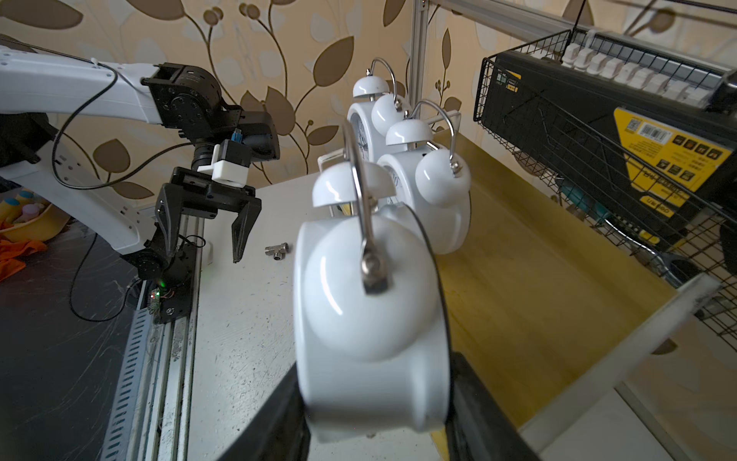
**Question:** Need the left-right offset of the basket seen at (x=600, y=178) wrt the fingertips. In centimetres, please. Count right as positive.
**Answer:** +22.2

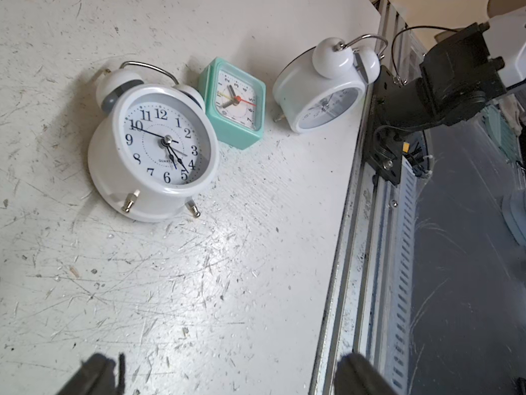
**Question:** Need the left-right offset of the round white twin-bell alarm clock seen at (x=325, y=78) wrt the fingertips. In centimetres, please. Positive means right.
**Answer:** +8.9

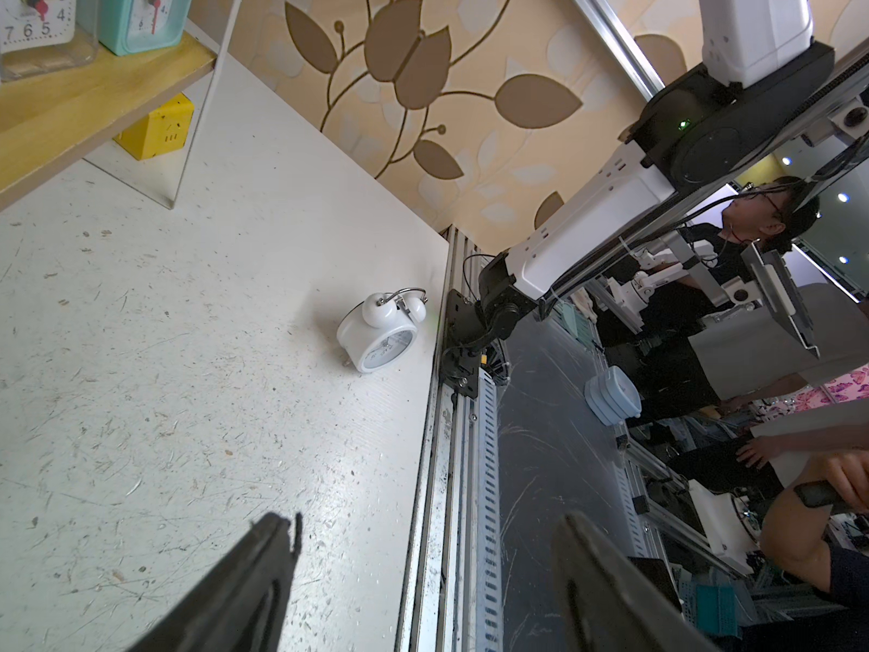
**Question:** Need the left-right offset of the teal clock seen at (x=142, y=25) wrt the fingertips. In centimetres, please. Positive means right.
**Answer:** -17.6

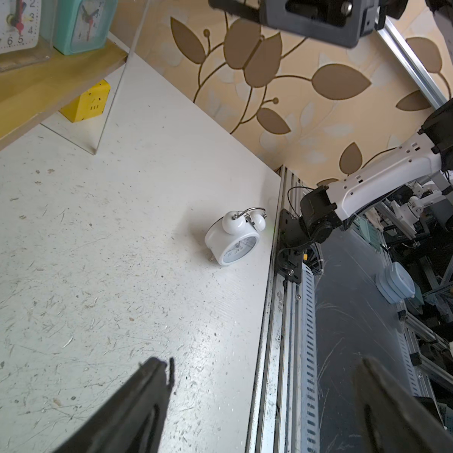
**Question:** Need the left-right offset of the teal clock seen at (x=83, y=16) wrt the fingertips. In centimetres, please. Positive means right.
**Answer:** -16.1

